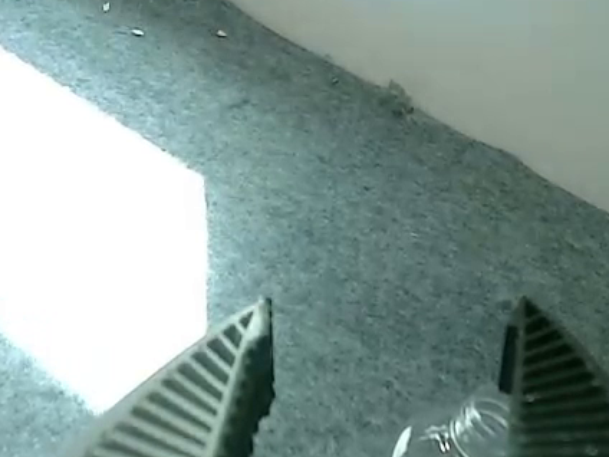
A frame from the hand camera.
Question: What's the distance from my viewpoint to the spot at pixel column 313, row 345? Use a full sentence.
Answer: From the lens, the spot at pixel column 313, row 345 is about 32.3cm away.

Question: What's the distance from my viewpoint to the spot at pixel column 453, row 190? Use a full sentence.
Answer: From the lens, the spot at pixel column 453, row 190 is about 45.3cm away.

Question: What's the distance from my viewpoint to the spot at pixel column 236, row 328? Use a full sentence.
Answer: From the lens, the spot at pixel column 236, row 328 is about 12.0cm away.

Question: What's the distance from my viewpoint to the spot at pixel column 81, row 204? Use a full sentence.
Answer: From the lens, the spot at pixel column 81, row 204 is about 36.0cm away.

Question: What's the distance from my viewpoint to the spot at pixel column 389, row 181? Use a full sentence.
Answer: From the lens, the spot at pixel column 389, row 181 is about 44.3cm away.

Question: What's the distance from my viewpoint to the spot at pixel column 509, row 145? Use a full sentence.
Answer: From the lens, the spot at pixel column 509, row 145 is about 50.5cm away.

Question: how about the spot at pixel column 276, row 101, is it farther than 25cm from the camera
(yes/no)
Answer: Yes

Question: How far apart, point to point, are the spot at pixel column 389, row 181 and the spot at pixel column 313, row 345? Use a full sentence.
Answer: The Euclidean distance from the spot at pixel column 389, row 181 to the spot at pixel column 313, row 345 measures 16.0cm.

